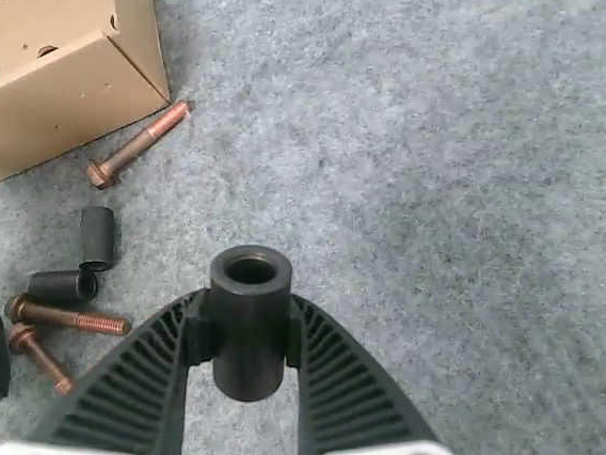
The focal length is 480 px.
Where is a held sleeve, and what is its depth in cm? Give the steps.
Location: (249, 340)
Edges: (241, 401), (254, 245)
Apparent size = √((254 - 241)² + (401 - 245)²) = 157 px
Real size ≈ 4.1 cm
Depth = focal length × real size / apparent size = 480 × 4.1 / 157 = 12.5 cm
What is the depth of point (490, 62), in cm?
24.7
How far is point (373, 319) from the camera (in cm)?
22.1
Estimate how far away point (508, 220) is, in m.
0.217
